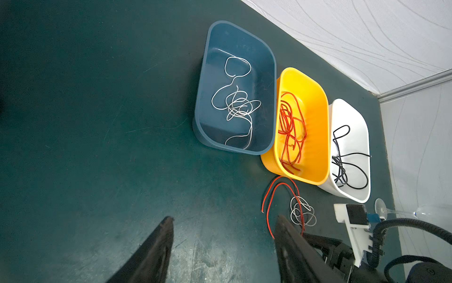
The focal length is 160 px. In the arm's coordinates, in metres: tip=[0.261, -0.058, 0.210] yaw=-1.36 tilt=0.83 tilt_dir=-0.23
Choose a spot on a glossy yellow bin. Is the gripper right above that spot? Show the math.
Glossy yellow bin: pixel (295, 83)
Going straight down, the gripper lands at: (174, 198)
Error right in the picture ≈ 0.277 m
Error up in the picture ≈ 0.255 m
Picture right, in the arm's axes = (cos(yaw), sin(yaw)) = (cos(-1.36), sin(-1.36)) = (0.209, -0.978)
Picture up, in the arm's axes = (-sin(yaw), cos(yaw)) = (0.978, 0.209)
Move = error right × picture right + error up × picture up = 0.277 × (0.209, -0.978) + 0.255 × (0.978, 0.209) = (0.307, -0.218) m
Goal = tip + move = (0.261, -0.058) + (0.307, -0.218) = (0.568, -0.276) m
Length of the move = √(0.307² + (-0.218)²) = 0.377 m
Lined up (within 0.02 m)? 0.377 ≥ 0.02, so no
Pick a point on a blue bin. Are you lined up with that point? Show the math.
Blue bin: pixel (229, 40)
Going straight down, the gripper lands at: (174, 198)
Error right in the picture ≈ 0.089 m
Error up in the picture ≈ 0.304 m
Picture right, in the arm's axes = (cos(yaw), sin(yaw)) = (cos(-1.36), sin(-1.36)) = (0.209, -0.978)
Picture up, in the arm's axes = (-sin(yaw), cos(yaw)) = (0.978, 0.209)
Move = error right × picture right + error up × picture up = 0.089 × (0.209, -0.978) + 0.304 × (0.978, 0.209) = (0.316, -0.024) m
Goal = tip + move = (0.261, -0.058) + (0.316, -0.024) = (0.577, -0.082) m
Length of the move = √(0.316² + (-0.024)²) = 0.317 m
Lined up (within 0.02 m)? 0.317 ≥ 0.02, so no
